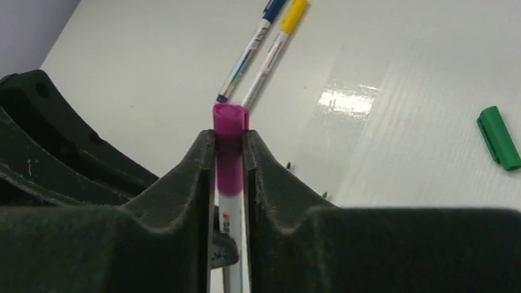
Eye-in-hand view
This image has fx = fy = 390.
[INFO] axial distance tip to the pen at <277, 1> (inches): 10
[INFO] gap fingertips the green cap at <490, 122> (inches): 8
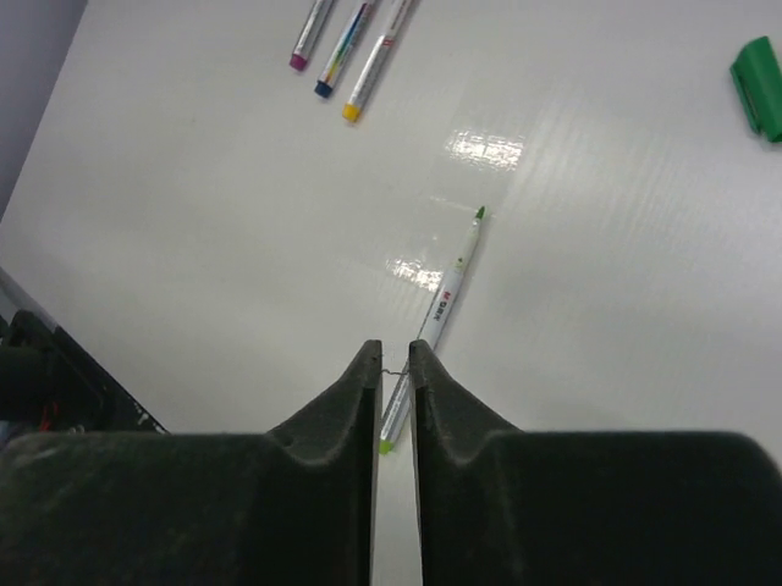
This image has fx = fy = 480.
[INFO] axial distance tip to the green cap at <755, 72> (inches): 4
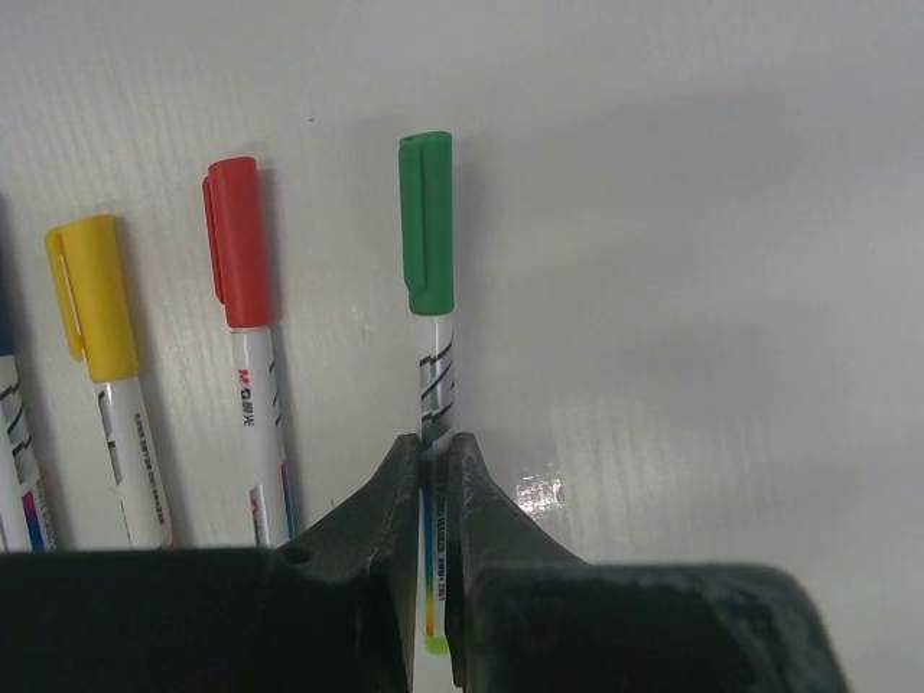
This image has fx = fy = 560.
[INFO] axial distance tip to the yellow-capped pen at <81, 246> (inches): 1
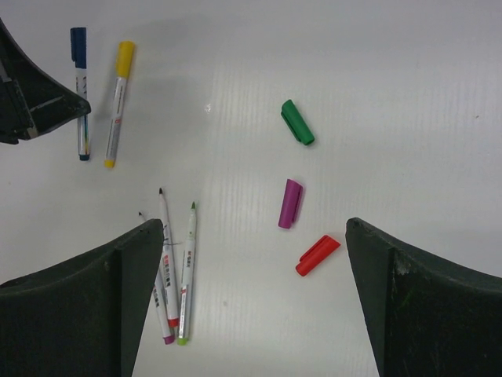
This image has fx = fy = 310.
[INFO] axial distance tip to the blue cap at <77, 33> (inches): 9
